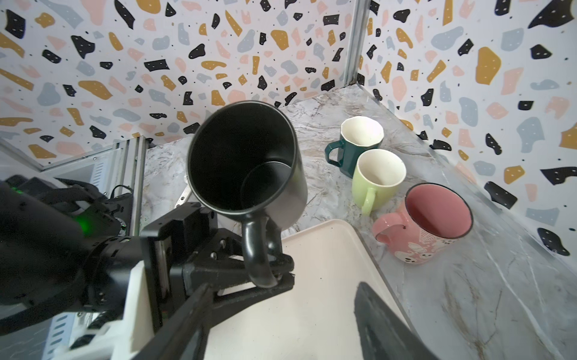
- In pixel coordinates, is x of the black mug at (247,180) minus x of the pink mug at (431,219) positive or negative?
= negative
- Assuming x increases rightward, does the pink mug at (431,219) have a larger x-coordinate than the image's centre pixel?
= yes
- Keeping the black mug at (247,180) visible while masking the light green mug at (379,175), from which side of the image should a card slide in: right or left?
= right
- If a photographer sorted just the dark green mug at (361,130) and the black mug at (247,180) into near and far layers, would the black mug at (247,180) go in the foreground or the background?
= the foreground
